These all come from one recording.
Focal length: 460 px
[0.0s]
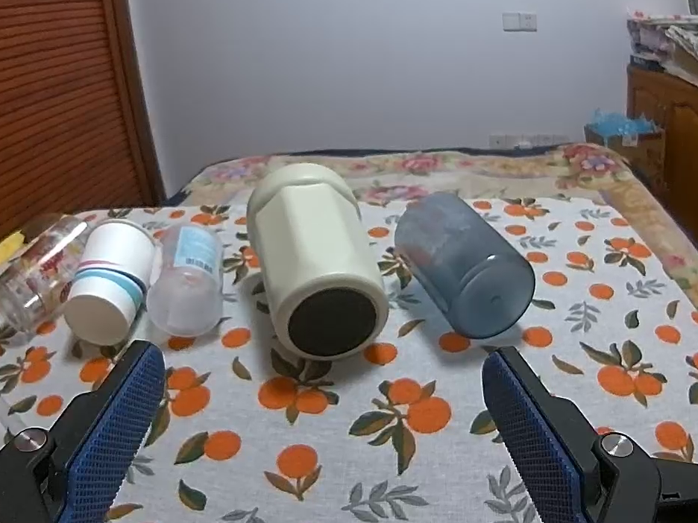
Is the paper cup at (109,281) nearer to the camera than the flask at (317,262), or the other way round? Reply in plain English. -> That would be the flask.
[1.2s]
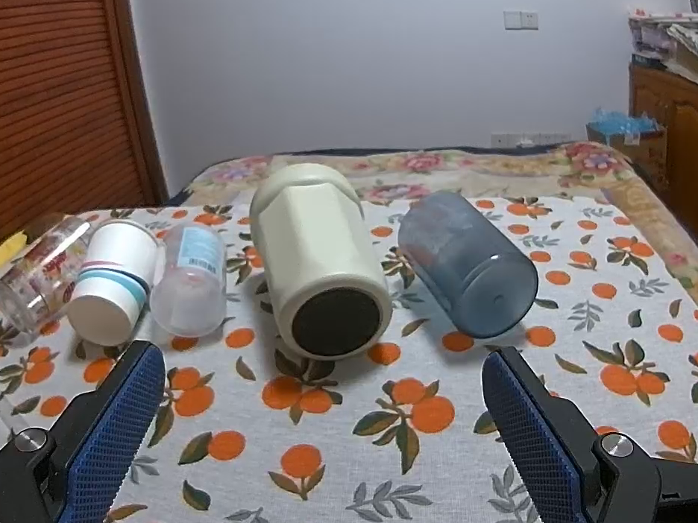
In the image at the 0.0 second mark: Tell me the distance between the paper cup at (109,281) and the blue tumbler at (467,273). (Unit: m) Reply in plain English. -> Looks like 0.241 m.
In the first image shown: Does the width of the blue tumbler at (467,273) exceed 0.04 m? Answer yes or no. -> yes
